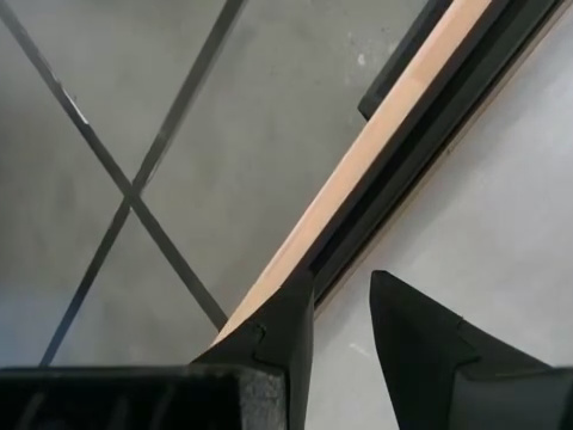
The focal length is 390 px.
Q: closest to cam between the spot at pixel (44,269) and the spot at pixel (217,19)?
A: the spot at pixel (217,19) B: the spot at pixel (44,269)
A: A: the spot at pixel (217,19)
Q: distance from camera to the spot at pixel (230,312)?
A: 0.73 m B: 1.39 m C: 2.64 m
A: B: 1.39 m
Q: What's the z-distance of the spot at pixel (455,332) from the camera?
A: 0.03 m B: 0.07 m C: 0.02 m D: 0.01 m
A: B: 0.07 m
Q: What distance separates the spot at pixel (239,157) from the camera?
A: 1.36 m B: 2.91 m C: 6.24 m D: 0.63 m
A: A: 1.36 m
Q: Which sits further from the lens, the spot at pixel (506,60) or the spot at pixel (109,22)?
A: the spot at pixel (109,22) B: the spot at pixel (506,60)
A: A: the spot at pixel (109,22)
